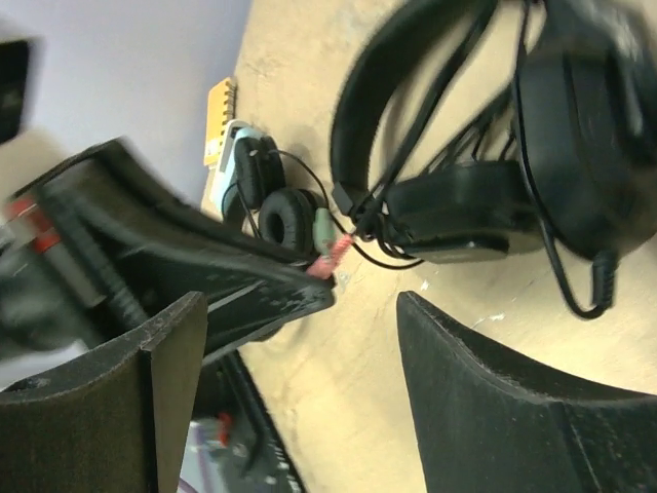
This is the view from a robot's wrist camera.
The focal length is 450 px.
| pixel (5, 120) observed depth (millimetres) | 162 |
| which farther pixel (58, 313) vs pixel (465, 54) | pixel (465, 54) |
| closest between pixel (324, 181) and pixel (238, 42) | pixel (324, 181) |
